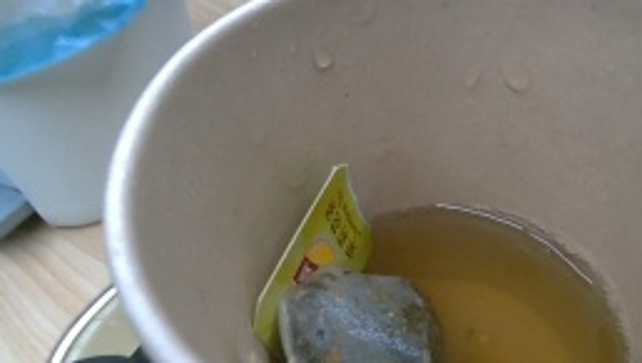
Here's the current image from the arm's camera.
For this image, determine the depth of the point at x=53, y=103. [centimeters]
33.3
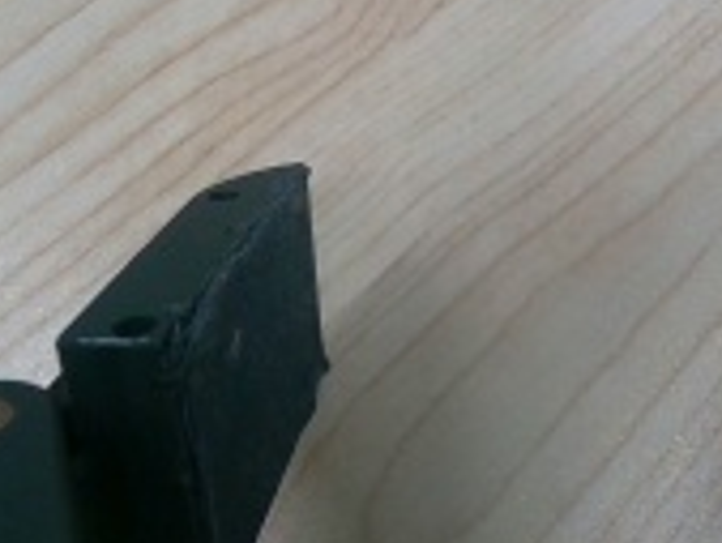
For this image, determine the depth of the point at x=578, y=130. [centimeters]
11.5
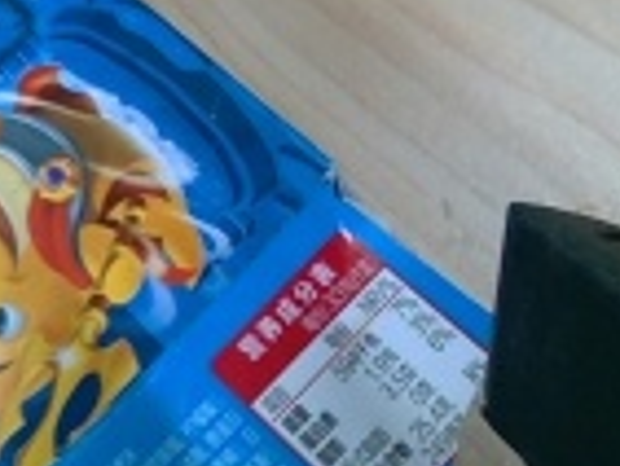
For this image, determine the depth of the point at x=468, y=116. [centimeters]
19.1
